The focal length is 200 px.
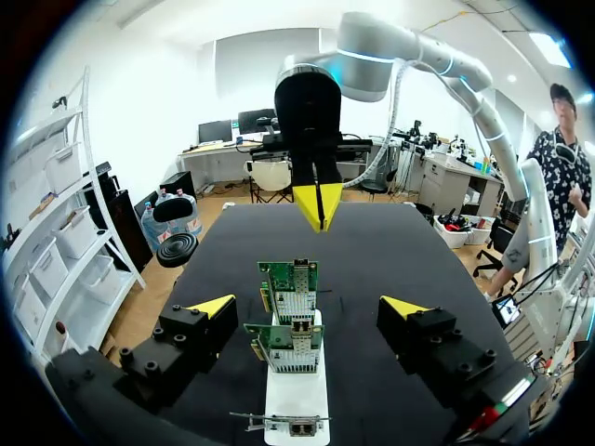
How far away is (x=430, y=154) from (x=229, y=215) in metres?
2.09

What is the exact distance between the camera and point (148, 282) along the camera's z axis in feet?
4.01

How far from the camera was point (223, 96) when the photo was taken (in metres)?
2.37

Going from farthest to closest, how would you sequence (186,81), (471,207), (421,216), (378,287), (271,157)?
(186,81)
(471,207)
(421,216)
(378,287)
(271,157)

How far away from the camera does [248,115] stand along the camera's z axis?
2.40 meters

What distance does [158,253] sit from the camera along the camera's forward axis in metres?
0.99

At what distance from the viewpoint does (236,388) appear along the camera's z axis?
0.621 feet

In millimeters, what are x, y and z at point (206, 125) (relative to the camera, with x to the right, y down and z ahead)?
(-1594, -1621, 2530)

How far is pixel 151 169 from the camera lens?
172.1cm

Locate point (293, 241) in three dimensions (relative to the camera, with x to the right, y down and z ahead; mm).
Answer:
(-33, 35, 487)

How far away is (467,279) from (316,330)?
0.43 m

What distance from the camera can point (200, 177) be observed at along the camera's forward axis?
2.86 metres

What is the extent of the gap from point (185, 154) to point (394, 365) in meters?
2.90

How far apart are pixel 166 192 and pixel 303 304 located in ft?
7.75

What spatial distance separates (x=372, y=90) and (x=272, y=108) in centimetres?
280.5

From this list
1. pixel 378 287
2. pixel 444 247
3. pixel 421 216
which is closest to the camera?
pixel 378 287

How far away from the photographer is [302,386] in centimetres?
19.5

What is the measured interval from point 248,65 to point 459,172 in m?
3.11

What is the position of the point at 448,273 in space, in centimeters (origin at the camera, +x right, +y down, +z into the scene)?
(33.6, 11.0, 36.5)

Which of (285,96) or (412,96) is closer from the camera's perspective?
(285,96)

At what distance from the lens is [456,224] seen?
1.55 metres

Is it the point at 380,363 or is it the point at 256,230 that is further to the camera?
the point at 256,230

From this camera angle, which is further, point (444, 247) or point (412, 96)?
point (412, 96)
